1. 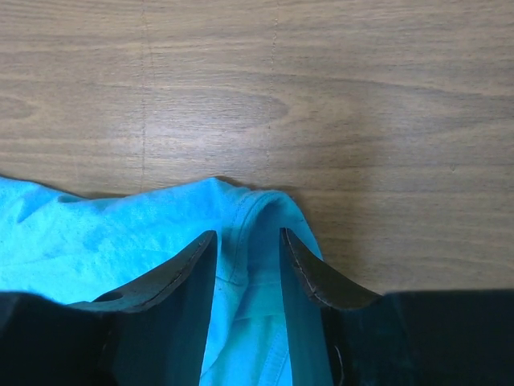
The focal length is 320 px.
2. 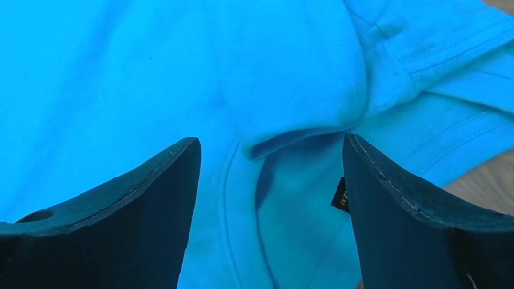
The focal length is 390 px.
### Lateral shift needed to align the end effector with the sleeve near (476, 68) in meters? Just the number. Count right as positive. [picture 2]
0.103

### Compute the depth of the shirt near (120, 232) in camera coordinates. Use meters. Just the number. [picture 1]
0.175

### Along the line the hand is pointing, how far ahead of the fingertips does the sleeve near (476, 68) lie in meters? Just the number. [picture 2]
0.053

